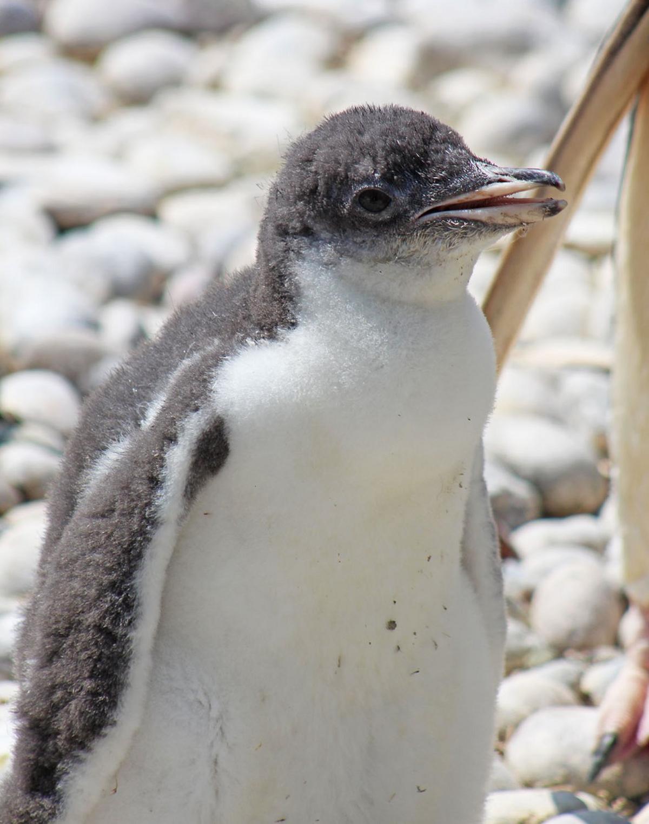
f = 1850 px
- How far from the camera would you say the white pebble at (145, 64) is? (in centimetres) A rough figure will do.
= 96
